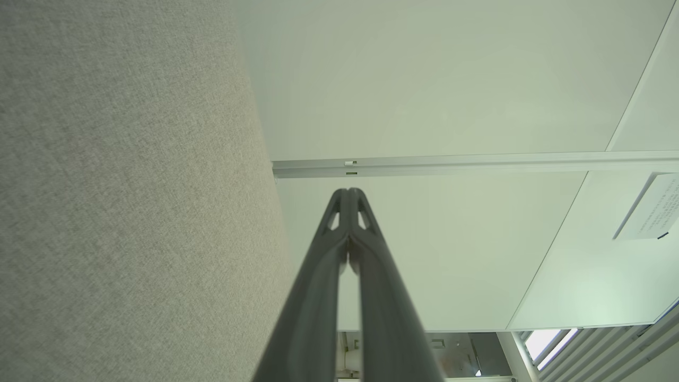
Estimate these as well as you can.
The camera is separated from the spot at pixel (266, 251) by 37 centimeters.
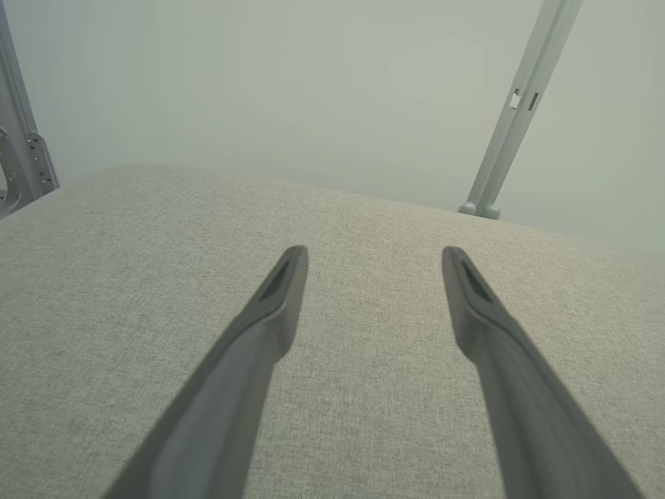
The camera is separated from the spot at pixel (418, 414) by 20 centimeters.
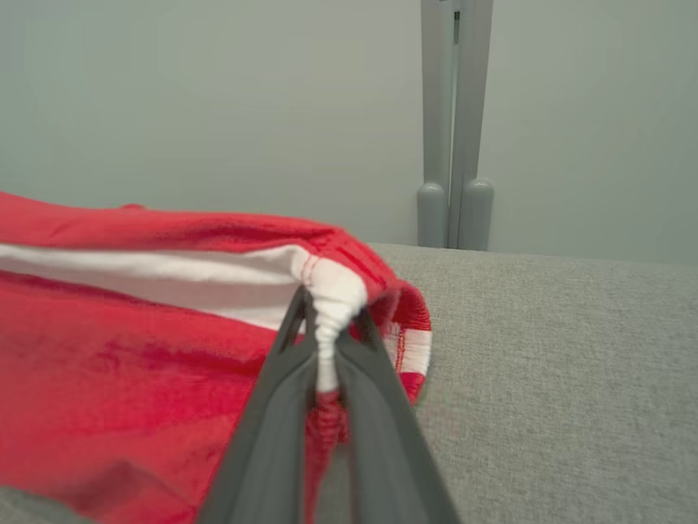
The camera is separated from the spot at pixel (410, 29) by 43 centimeters.
